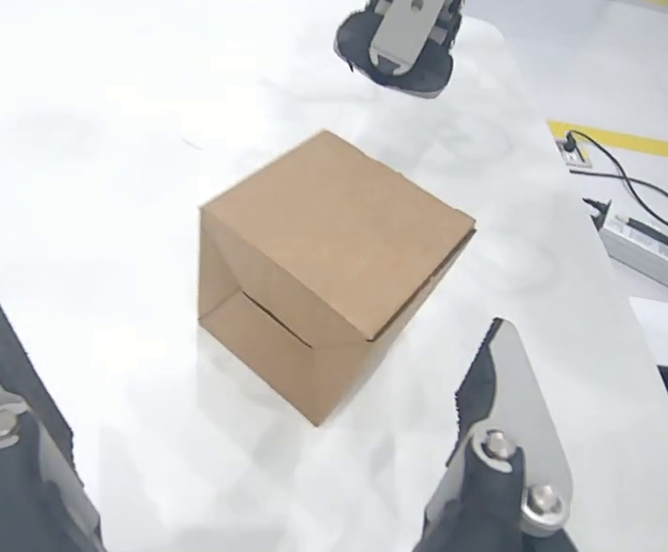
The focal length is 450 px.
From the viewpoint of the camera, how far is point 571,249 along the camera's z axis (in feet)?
1.106

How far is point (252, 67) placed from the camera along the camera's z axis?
0.389 m

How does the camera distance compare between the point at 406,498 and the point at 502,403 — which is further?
the point at 406,498

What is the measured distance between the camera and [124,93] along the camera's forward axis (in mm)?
327

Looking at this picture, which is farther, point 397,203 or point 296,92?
point 296,92

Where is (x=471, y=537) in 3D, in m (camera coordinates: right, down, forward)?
(0.021, 0.039, 0.068)

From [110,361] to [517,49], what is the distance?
234.5 centimetres

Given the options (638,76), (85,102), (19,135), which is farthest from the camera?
(638,76)

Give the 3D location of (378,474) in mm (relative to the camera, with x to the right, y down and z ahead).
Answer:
(20, 88, 197)

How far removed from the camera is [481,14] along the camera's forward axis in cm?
230.8

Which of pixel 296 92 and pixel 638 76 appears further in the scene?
pixel 638 76

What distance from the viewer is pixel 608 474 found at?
8.97 inches

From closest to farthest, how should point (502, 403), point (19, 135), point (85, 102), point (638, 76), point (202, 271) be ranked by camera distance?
point (502, 403), point (202, 271), point (19, 135), point (85, 102), point (638, 76)

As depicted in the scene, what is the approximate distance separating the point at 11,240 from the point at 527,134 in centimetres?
41.6

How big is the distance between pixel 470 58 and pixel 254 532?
499mm

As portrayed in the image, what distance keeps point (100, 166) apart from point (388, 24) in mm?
190

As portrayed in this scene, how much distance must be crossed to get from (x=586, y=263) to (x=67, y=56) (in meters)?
0.426

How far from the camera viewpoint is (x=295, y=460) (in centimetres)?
19.1

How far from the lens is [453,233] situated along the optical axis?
0.182 m

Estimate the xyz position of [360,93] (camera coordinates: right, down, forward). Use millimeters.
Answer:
(22, -156, 401)

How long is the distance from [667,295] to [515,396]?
139.5 cm

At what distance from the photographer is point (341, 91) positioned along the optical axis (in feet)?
1.304

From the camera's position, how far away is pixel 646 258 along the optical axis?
1.253 metres
